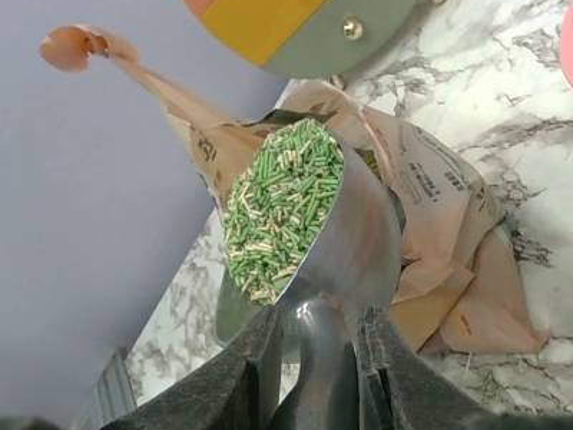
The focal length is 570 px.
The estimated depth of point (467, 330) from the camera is 32.3 cm.
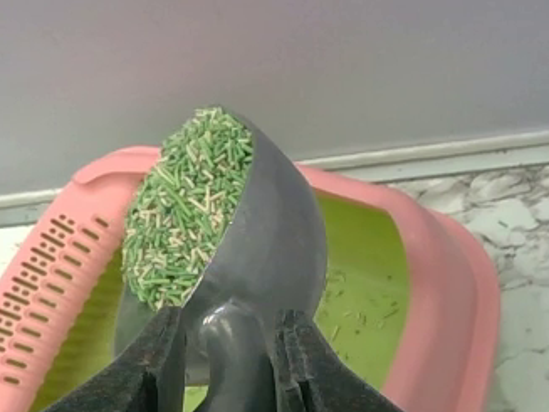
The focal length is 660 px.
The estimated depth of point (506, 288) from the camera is 46.0 cm.
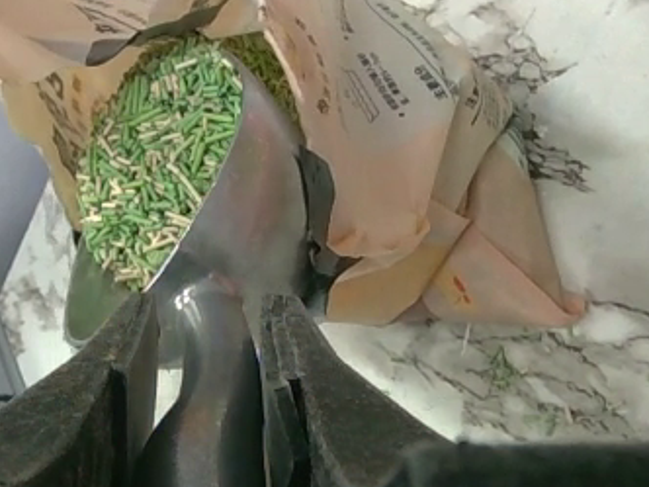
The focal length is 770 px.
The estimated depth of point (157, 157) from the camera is 20.8 cm.
